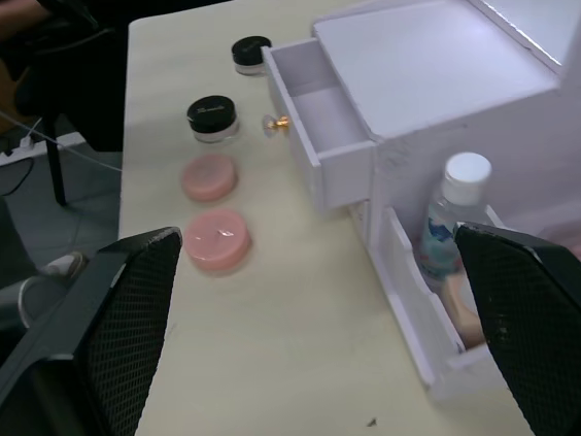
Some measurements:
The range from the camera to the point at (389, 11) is 0.320 m.
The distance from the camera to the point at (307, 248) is 0.329 m.
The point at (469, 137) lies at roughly 0.239 m from the camera.
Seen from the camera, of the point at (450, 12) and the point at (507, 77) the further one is the point at (450, 12).
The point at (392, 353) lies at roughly 0.272 m from the camera.
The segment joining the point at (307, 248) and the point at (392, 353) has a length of 0.102 m.
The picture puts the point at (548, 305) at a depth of 0.069 m.
